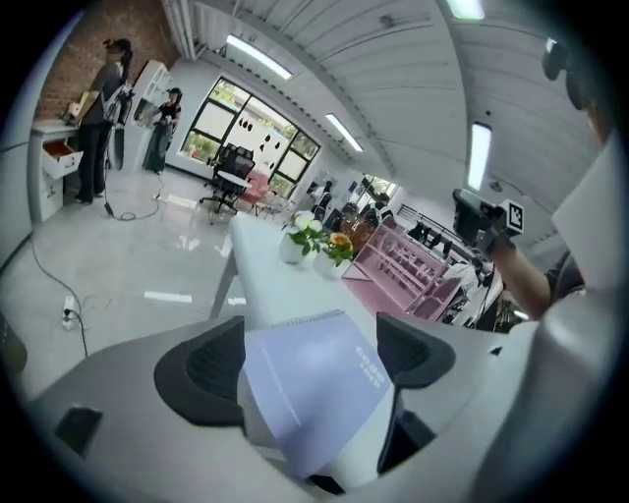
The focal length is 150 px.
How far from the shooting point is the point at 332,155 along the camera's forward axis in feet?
15.159

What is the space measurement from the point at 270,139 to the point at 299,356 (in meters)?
4.861

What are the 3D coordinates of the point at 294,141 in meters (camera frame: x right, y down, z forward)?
(-0.575, -3.249, 3.962)

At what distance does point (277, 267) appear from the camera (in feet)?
1.156

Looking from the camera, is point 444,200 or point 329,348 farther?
point 444,200

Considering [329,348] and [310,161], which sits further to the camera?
[310,161]

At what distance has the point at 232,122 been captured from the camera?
2804 mm

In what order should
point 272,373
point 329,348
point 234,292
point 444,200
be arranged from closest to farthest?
1. point 272,373
2. point 329,348
3. point 234,292
4. point 444,200

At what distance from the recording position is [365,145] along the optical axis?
3.278m

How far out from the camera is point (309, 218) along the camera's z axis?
36.1cm

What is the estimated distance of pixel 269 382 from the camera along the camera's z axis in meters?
0.128

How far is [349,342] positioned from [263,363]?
0.162 m

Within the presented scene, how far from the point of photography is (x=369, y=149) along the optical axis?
3365 mm

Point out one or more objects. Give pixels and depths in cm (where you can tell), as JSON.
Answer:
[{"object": "notebook", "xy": [315, 378], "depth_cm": 15.5}, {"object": "organizer", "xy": [407, 275]}]

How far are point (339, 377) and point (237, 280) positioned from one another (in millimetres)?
1293

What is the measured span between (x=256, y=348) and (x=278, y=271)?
0.640ft

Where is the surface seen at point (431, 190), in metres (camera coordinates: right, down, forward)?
(3.051, -1.478, 3.058)

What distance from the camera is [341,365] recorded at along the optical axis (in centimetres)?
18.9
